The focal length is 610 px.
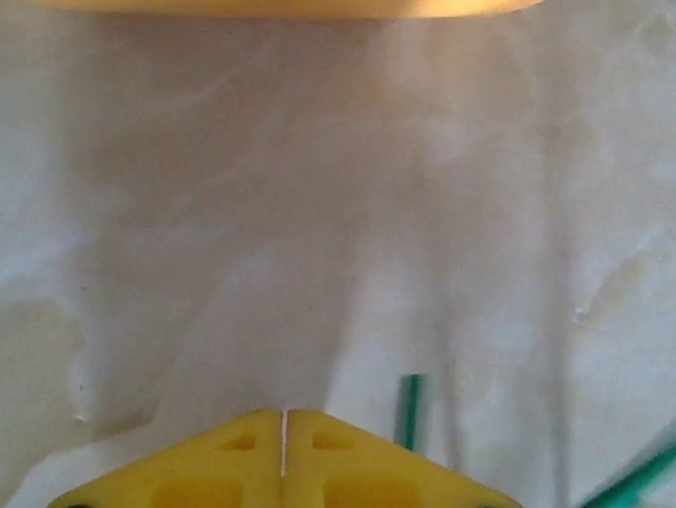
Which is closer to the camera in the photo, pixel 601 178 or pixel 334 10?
pixel 334 10

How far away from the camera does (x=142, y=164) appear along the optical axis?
0.316ft

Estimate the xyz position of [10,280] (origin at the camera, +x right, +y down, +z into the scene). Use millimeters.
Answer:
(-49, 4, 87)

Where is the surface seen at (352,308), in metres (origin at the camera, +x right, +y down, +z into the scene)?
(0.002, 0.009, 0.105)

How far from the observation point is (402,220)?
11.1 centimetres

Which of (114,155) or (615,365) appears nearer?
(114,155)

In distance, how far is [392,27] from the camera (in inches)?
4.58

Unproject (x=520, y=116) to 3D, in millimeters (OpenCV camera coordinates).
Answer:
(36, -27, 123)

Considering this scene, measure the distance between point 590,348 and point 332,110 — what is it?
6.6 cm

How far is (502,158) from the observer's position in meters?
0.120

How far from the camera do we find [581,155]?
127mm

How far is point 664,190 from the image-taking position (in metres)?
0.133

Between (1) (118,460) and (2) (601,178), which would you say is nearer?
(1) (118,460)

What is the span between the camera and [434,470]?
0.075 metres

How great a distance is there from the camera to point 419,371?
0.108 m

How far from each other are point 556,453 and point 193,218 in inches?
3.02

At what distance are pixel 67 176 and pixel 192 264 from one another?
0.024 meters

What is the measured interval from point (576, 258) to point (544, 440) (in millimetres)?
35

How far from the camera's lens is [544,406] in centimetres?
11.5

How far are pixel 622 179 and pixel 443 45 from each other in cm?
4.6

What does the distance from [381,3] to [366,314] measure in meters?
0.052
